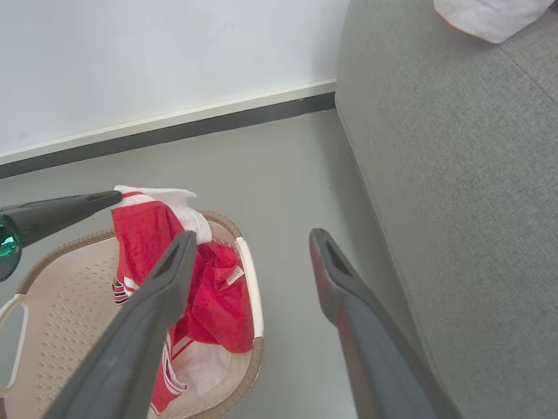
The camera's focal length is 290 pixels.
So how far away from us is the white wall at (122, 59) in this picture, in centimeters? 52.8 centimeters
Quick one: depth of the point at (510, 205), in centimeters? 18.3 centimeters
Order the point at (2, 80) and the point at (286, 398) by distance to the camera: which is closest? the point at (286, 398)
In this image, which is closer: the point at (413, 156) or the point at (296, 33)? the point at (413, 156)
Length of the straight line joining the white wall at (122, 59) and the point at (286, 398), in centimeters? 63.8 centimeters
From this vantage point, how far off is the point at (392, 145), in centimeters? 31.8 centimeters
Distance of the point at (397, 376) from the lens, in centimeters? 6.0 centimeters
